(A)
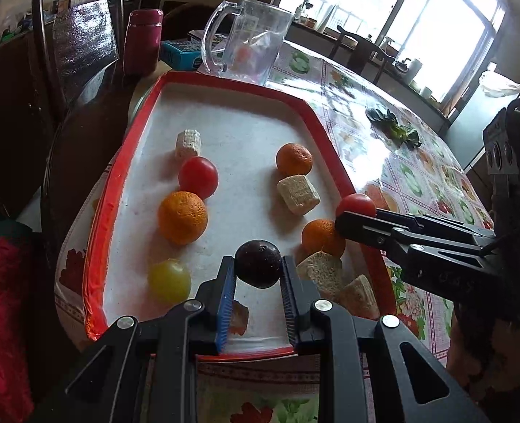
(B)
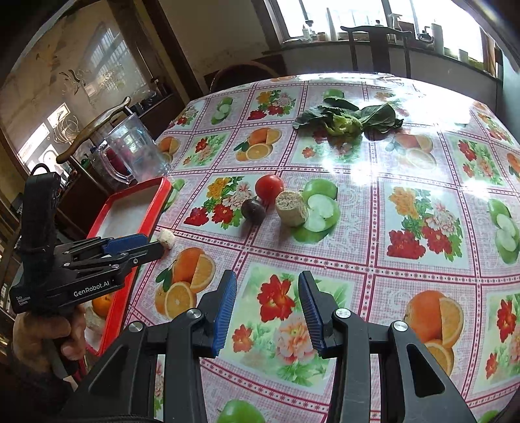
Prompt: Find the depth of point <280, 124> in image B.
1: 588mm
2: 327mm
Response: 2

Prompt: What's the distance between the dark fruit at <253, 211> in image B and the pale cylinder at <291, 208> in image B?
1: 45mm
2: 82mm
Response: 1

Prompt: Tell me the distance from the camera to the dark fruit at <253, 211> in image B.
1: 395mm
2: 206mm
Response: 2

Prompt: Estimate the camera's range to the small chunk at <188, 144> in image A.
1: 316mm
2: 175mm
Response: 2

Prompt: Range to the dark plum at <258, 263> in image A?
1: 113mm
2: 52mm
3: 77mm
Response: 1

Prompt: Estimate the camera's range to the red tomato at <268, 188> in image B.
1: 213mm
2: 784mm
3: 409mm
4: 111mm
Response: 1

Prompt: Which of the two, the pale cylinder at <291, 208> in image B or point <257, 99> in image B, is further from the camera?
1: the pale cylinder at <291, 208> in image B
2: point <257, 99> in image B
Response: 2

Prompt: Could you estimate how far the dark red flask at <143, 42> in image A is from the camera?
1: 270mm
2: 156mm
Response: 1

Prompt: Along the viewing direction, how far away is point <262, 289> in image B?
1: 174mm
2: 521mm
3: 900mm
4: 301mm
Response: 1

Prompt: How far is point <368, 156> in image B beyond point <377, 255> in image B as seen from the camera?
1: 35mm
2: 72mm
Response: 2

